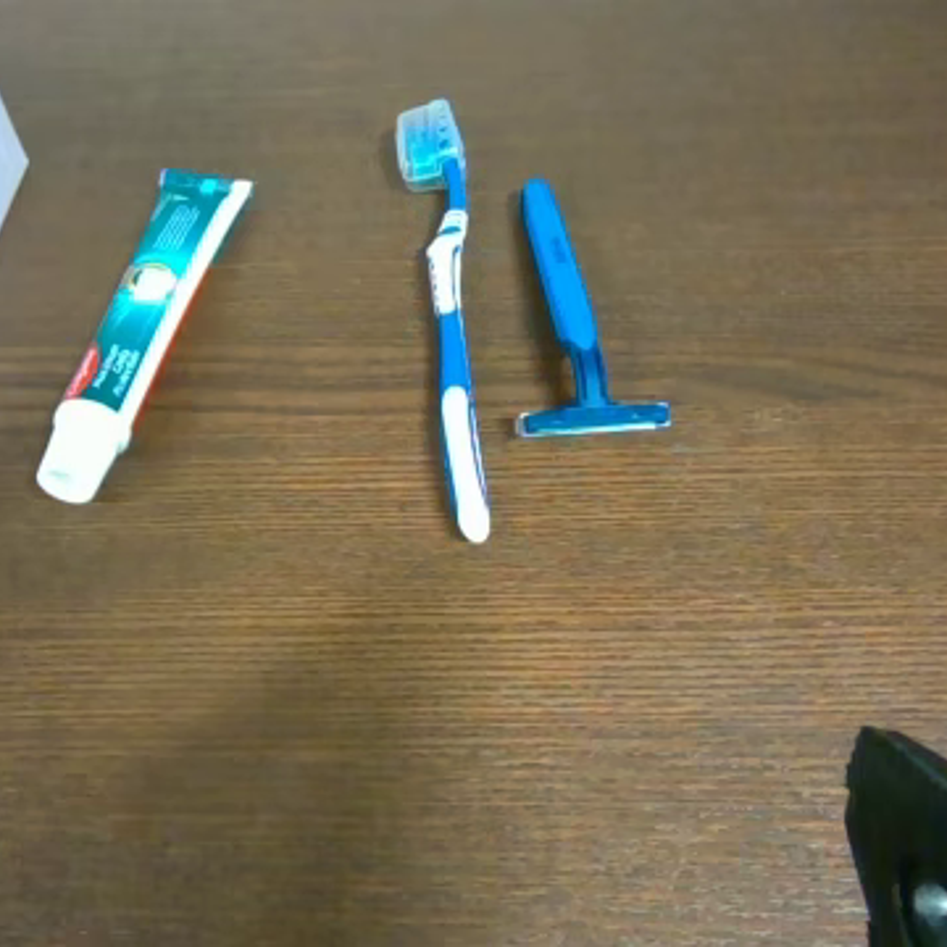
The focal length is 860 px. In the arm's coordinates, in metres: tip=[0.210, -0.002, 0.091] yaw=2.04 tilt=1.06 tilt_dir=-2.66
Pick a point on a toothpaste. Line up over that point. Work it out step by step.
Toothpaste: at (201, 198)
Going straight down, the gripper lands at: (412, 931)
Error right in the picture ≈ -0.075 m
Error up in the picture ≈ 0.234 m
Picture right, in the arm's axes = (cos(yaw), sin(yaw)) = (cos(2.04), sin(2.04)) = (-0.452, 0.892)
Picture up, in the arm's axes = (-sin(yaw), cos(yaw)) = (-0.892, -0.452)
Move = error right × picture right + error up × picture up = -0.075 × (-0.452, 0.892) + 0.234 × (-0.892, -0.452) = (-0.175, -0.173) m
Goal = tip + move = (0.210, -0.002) + (-0.175, -0.173) = (0.035, -0.175) m
Distance to move = √((-0.175)² + (-0.173)²) = 0.246 m
Lined up to begin with (within 0.02 m)? 0.246 ≥ 0.02, so no
